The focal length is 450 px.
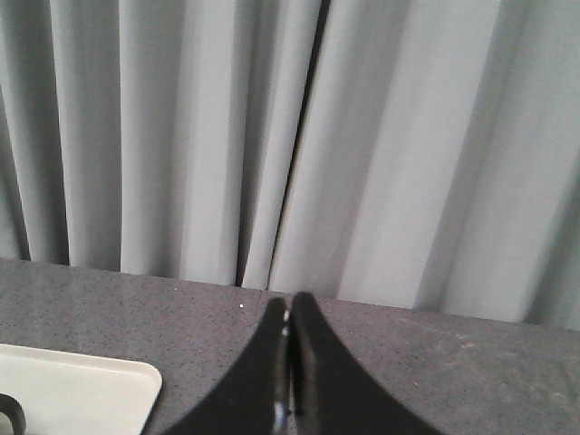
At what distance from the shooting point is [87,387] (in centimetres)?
49.6

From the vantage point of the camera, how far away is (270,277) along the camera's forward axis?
0.72 metres

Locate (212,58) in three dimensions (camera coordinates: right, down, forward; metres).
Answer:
(-0.099, -0.197, 0.593)

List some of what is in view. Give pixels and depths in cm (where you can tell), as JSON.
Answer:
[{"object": "handle", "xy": [10, 411]}, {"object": "plate", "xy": [82, 390], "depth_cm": 49.2}]

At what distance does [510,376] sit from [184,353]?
0.43 m

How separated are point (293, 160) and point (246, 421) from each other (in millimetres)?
604

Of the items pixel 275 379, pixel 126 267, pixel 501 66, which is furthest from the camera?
pixel 126 267

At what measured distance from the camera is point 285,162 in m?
0.64

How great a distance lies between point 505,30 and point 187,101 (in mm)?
432

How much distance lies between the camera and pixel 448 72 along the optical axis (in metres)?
0.59

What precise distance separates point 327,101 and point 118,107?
30.7 centimetres

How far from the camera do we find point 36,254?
0.73 m

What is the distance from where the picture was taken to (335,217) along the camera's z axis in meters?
0.70

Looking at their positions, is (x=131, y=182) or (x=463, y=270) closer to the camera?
(x=131, y=182)

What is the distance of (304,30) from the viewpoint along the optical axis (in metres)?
0.58

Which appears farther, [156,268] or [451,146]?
[156,268]

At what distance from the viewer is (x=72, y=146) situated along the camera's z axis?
656mm

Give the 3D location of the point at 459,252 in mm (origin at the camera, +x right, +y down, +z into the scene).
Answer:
(278, 73, 722)
